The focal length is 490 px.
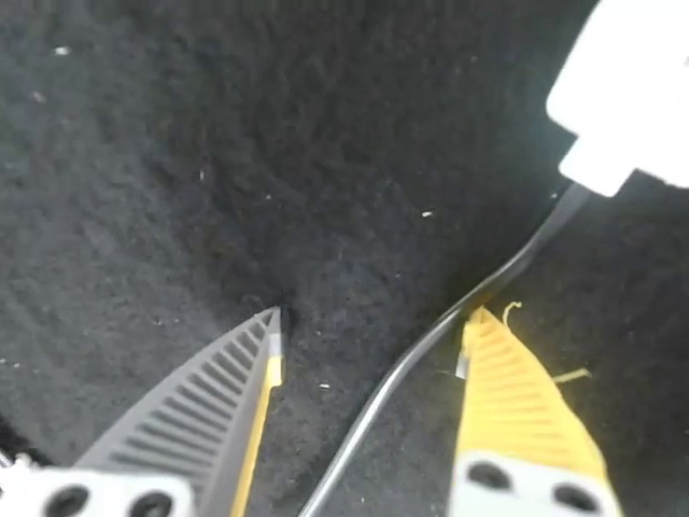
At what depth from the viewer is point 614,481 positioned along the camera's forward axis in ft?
0.469

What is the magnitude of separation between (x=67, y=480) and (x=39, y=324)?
58mm

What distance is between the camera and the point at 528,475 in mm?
73

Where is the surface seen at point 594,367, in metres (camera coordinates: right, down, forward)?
(0.067, 0.030, 0.126)

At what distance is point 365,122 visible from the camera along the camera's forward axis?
99mm

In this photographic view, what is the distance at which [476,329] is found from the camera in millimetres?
112

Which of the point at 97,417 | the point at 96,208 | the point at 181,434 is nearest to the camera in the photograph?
the point at 181,434

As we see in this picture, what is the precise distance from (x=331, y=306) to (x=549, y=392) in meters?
0.049

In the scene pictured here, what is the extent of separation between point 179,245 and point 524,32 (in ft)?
0.270

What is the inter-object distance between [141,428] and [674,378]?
130 mm

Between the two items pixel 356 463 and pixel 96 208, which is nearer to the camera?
pixel 96 208

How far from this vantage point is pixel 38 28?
91mm

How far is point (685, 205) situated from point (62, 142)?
5.22 inches

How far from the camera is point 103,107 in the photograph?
9.6 centimetres

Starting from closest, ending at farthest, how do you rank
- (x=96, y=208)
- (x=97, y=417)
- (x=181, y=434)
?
(x=181, y=434) → (x=96, y=208) → (x=97, y=417)

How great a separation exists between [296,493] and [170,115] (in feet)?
0.358

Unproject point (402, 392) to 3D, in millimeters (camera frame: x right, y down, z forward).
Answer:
(18, 37, 128)

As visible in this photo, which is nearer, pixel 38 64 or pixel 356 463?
pixel 38 64

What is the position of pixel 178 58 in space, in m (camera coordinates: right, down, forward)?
(-0.029, -0.036, 0.093)

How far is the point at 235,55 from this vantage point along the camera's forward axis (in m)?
0.093

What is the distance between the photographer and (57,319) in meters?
0.115

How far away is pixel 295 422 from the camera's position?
0.131 m
